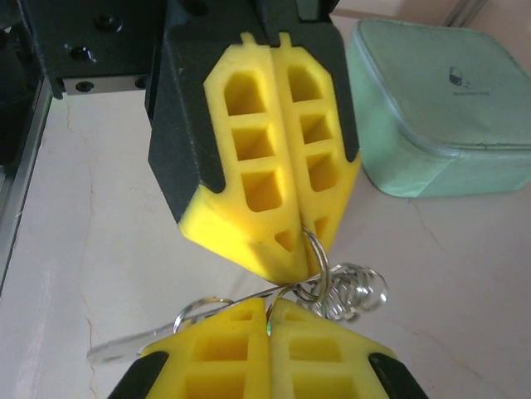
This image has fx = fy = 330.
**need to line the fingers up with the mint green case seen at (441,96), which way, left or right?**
Right

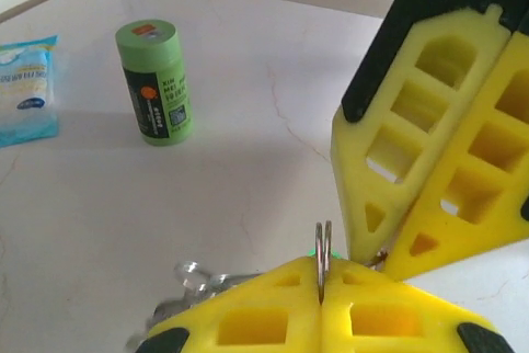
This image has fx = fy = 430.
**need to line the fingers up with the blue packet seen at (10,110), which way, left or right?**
Left

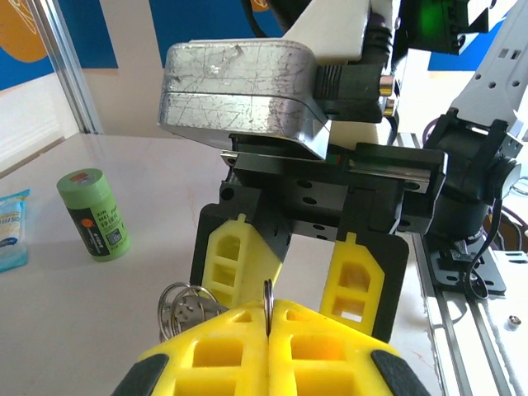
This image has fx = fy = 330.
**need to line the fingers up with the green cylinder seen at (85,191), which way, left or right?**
Left

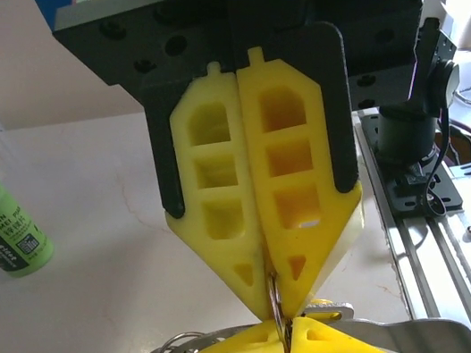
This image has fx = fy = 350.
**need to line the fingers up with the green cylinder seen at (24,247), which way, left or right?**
Left

